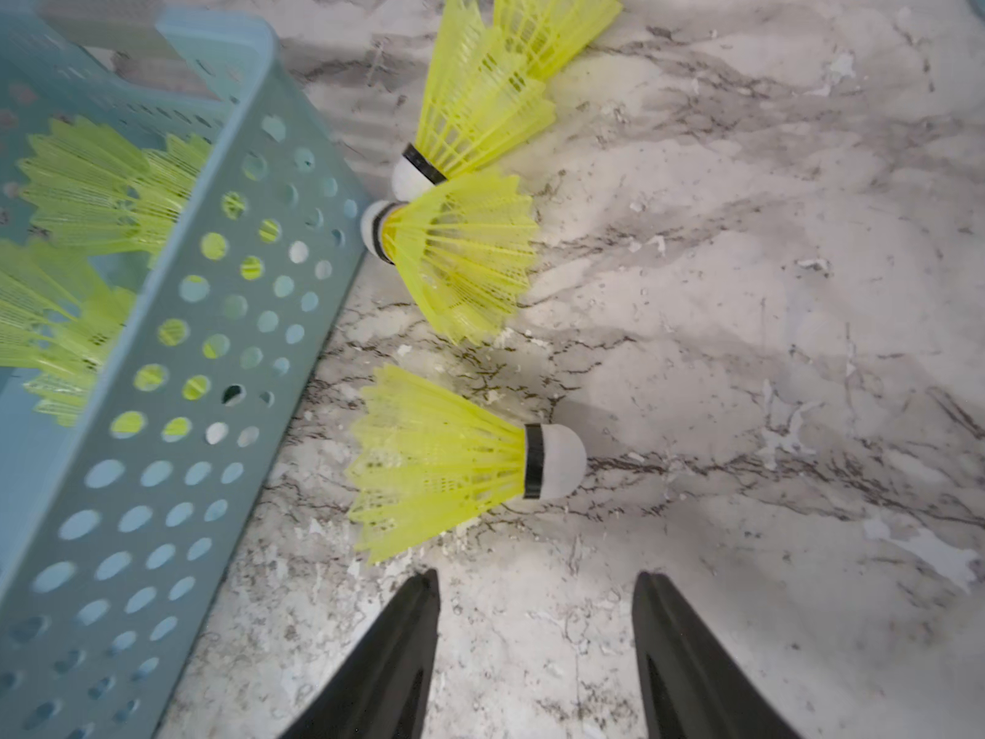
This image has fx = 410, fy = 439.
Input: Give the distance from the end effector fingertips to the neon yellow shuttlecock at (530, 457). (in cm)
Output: About 4.8 cm.
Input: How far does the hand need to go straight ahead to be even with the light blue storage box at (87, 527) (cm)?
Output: About 2.6 cm.
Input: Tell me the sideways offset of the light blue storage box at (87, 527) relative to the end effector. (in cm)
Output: Left 12.9 cm.
